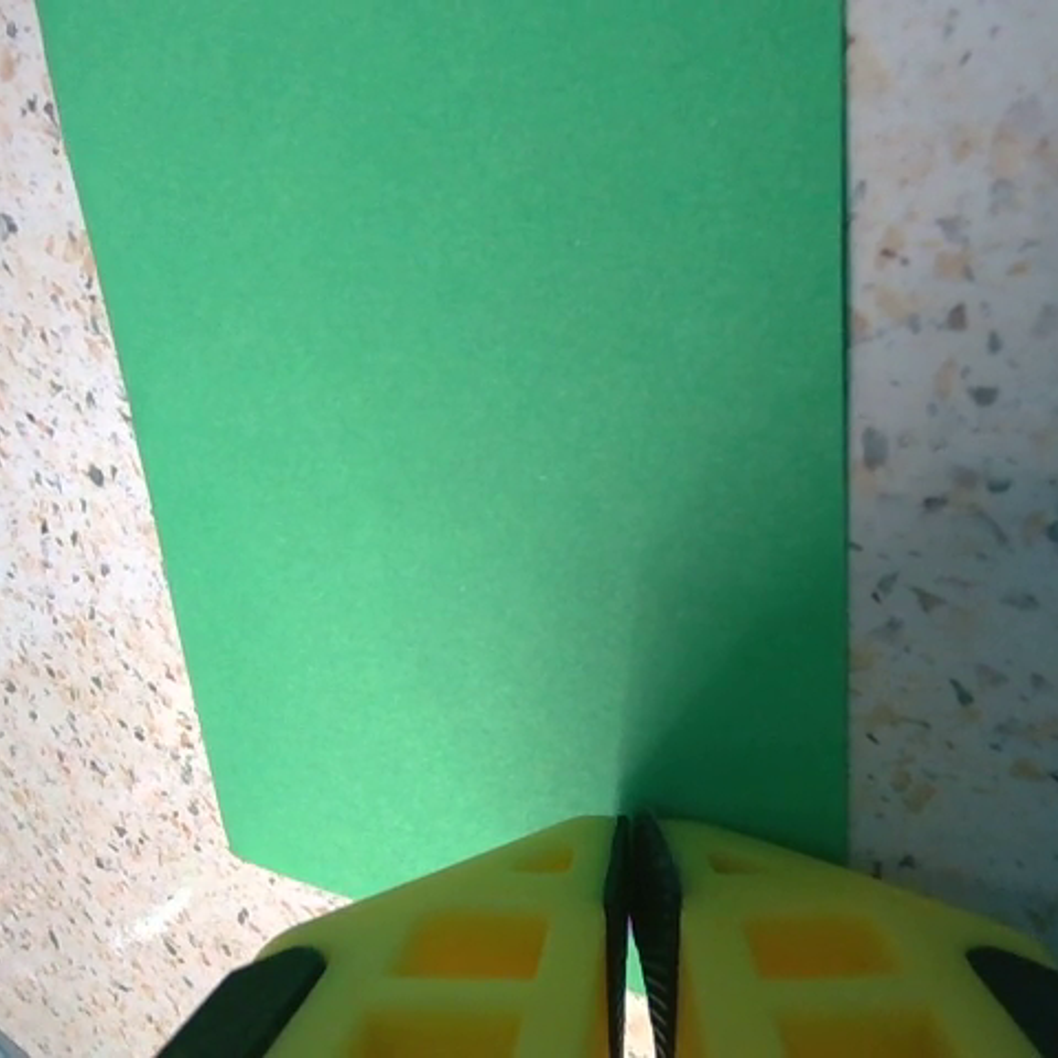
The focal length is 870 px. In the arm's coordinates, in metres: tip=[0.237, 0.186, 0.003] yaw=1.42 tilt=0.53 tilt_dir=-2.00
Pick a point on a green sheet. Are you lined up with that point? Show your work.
Green sheet: at (472, 276)
Where the gripper would land: (642, 858)
Offset right in the image ≈ -0.017 m
Offset up in the image ≈ 0.060 m
Image right, in the arm's axes = (cos(yaw), sin(yaw)) = (cos(1.42), sin(1.42)) = (0.150, 0.989)
Image up, in the arm's axes = (-sin(yaw), cos(yaw)) = (-0.989, 0.150)
Move = offset right × image right + offset up × image up = -0.017 × (0.150, 0.989) + 0.060 × (-0.989, 0.150) = (-0.062, -0.008) m
New position = tip + move = (0.237, 0.186) + (-0.062, -0.008) = (0.175, 0.178) m
Length of the move = √((-0.062)² + (-0.008)²) = 0.063 m
Lined up (within 0.02 m)? 0.063 ≥ 0.02, so no
